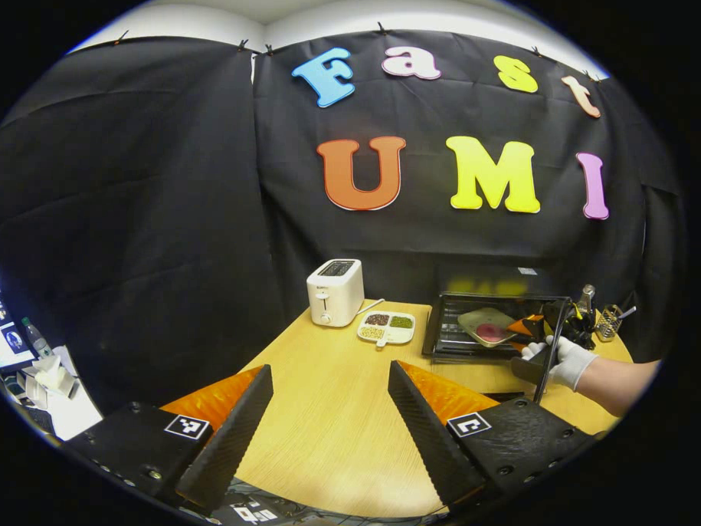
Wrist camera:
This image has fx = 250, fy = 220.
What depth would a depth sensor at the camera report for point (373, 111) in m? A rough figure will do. approx. 0.70 metres
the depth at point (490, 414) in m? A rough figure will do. approx. 0.07 metres
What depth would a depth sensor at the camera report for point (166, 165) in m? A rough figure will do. approx. 0.48 metres
